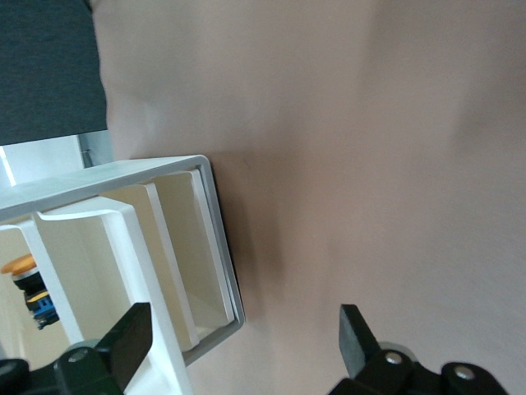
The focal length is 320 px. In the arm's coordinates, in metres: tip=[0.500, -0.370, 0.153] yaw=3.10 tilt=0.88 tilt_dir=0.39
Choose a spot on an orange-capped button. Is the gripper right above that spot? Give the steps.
Orange-capped button: pixel (20, 272)
Spot straight below the gripper: (394, 220)
Error right in the picture ≈ -0.274 m
Error up in the picture ≈ -0.073 m
Picture right, in the arm's axes = (cos(yaw), sin(yaw)) = (cos(3.10), sin(3.10)) = (-0.999, 0.042)
Picture up, in the arm's axes = (-sin(yaw), cos(yaw)) = (-0.042, -0.999)
Move = error right × picture right + error up × picture up = -0.274 × (-0.999, 0.042) + (-0.073) × (-0.042, -0.999) = (0.277, 0.061) m
New position = tip + move = (0.500, -0.370) + (0.277, 0.061) = (0.777, -0.309) m
Length of the move = √(0.277² + 0.061²) = 0.284 m
Lined up (within 0.02 m)? 0.284 ≥ 0.02, so no
